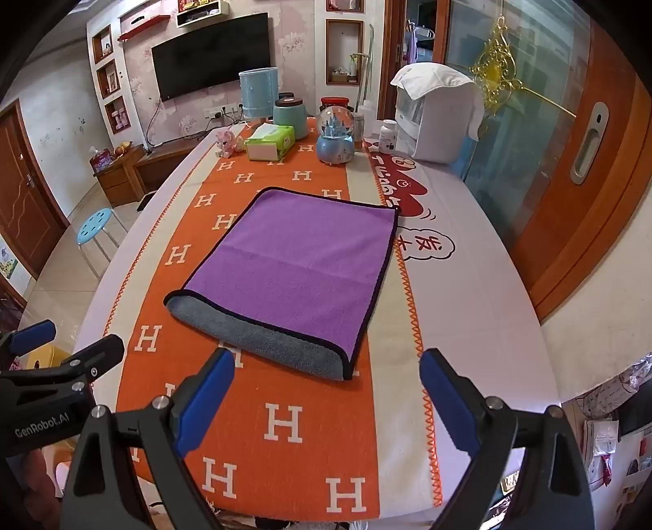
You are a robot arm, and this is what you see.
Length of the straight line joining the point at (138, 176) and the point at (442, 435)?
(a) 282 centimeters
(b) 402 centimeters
a

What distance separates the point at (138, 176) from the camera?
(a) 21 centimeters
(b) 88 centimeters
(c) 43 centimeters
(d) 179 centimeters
d

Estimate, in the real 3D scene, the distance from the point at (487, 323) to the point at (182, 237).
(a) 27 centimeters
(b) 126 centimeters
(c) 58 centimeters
c

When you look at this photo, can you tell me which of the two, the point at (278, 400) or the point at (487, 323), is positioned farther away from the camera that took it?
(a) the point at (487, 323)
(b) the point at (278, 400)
a

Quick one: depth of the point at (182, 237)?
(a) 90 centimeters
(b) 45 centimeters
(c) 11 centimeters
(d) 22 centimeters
b

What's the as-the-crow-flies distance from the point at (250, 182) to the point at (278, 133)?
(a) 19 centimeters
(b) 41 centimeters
a

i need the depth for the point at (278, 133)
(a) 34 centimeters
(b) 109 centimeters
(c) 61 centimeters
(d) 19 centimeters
c

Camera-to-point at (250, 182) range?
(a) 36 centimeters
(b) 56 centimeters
b

